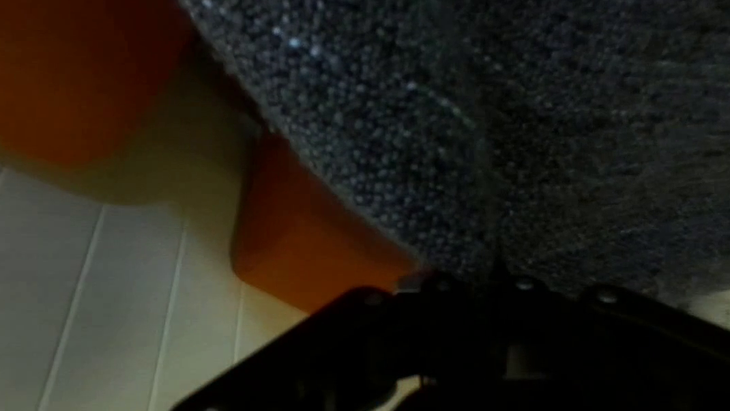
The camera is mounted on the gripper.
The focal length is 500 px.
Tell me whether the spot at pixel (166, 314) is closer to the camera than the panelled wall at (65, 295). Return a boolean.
False
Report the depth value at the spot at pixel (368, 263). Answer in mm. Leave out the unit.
482
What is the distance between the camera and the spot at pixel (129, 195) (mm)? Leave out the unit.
456
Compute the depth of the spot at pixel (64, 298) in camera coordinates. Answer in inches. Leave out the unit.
14.8
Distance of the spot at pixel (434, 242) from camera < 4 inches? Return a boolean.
False
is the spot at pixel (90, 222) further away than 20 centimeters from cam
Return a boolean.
True
